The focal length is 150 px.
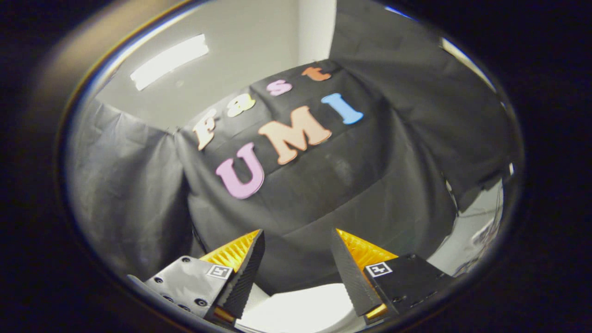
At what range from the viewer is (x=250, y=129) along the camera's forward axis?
0.871 metres

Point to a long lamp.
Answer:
(169,60)

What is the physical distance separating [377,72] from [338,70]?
0.362 meters

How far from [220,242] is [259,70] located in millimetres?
1604

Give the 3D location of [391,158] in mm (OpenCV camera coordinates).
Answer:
(503, -89, 719)

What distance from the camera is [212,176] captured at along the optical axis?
0.859m

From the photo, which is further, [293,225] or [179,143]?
[179,143]

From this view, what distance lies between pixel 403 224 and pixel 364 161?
17.14 inches

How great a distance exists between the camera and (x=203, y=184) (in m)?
0.848

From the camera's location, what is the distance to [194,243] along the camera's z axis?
0.638 meters

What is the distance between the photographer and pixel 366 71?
0.825 meters

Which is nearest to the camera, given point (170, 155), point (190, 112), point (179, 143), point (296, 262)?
point (296, 262)

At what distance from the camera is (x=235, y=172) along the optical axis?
0.823 metres

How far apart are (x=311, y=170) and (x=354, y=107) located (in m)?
0.549

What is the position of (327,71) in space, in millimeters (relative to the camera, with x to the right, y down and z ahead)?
(229, -944, 959)

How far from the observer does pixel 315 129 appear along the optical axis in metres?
0.787

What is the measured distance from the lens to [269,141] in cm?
82.4

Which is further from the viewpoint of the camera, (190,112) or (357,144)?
(190,112)
